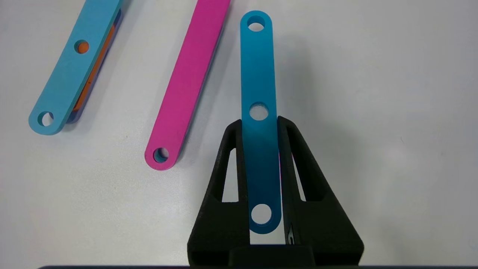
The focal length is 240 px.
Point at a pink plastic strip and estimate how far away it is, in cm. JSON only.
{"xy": [196, 53], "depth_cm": 15.6}
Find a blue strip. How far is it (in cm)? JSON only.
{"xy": [258, 76], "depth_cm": 13.3}
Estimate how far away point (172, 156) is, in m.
0.149
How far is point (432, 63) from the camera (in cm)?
17.2
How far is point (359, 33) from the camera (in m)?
0.172
